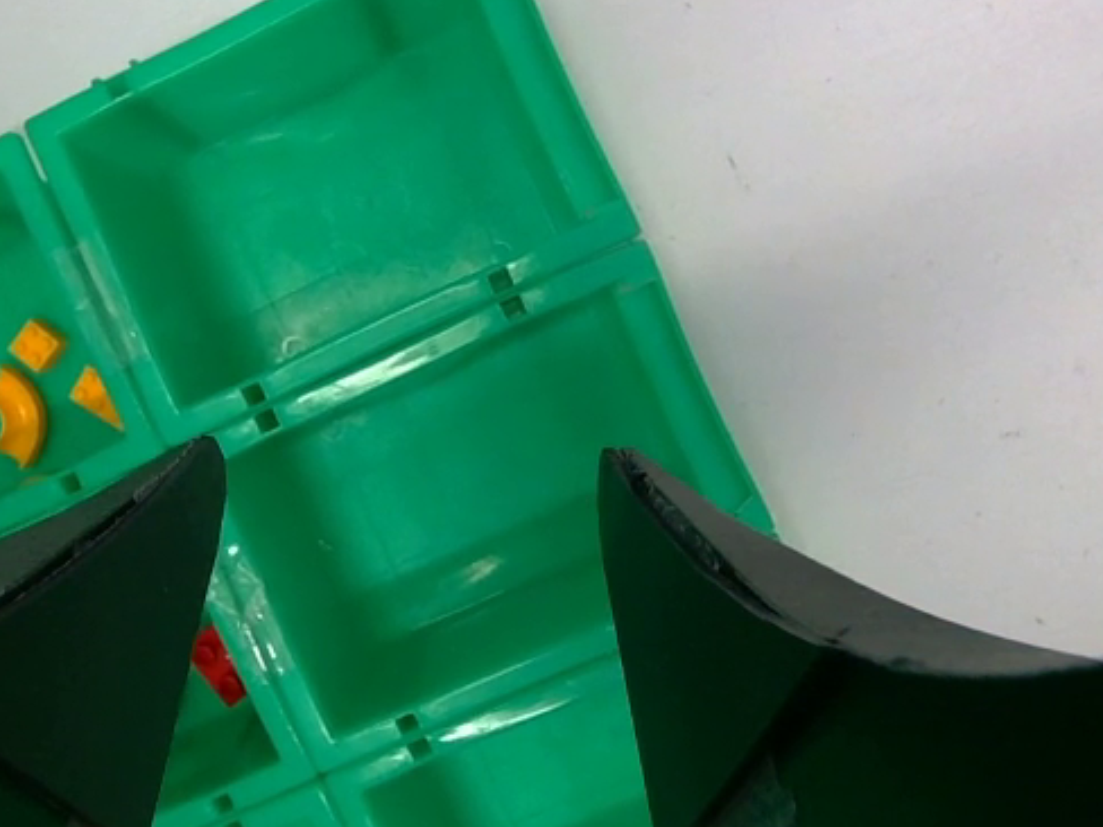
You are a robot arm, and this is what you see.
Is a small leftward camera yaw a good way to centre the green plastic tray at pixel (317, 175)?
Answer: yes
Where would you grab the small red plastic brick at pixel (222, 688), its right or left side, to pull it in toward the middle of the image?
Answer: right
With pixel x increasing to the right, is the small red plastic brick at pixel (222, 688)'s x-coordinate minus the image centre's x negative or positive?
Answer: negative
